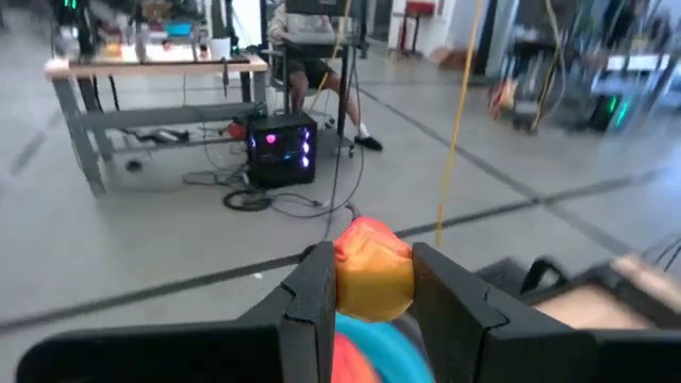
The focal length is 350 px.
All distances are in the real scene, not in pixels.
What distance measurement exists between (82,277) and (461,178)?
2.750 metres

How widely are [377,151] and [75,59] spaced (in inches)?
94.71

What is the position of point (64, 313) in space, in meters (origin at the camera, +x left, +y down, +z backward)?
(1.270, 0.539, -1.551)

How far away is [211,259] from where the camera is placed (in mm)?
1910

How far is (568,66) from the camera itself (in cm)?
426.2

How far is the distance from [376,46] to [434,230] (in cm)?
631.2

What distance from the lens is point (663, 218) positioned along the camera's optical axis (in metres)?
2.668

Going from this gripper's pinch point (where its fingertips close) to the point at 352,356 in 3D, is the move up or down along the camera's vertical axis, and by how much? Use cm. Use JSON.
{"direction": "down", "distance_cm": 12.5}

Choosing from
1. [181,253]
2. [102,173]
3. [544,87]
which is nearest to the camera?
[181,253]

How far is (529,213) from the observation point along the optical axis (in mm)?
2610

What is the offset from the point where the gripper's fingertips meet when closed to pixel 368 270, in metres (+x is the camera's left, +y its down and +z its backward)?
(0.003, 0.002, 0.014)

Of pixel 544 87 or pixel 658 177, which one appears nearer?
pixel 658 177

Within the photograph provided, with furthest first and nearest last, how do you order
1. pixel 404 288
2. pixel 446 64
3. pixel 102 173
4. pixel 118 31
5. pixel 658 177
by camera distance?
pixel 446 64
pixel 658 177
pixel 102 173
pixel 118 31
pixel 404 288

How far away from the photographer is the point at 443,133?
3.925 m

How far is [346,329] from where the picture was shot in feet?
1.105

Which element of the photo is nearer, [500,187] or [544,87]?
[500,187]

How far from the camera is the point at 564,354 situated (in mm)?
41

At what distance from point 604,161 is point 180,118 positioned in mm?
4060

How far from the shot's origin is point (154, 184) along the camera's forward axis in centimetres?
254.2

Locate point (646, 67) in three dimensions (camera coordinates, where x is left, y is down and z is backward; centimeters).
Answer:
(-384.8, -161.8, -432.6)

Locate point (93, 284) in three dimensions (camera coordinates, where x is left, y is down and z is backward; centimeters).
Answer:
(124.8, 44.7, -170.0)

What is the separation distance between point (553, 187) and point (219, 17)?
2.980m

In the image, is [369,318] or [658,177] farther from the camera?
[658,177]

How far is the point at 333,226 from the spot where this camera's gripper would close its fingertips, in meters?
2.160

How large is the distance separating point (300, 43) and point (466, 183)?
175.5cm

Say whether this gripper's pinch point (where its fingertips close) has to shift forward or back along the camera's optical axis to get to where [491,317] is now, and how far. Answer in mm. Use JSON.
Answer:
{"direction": "back", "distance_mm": 48}

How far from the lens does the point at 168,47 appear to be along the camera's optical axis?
243.2 cm
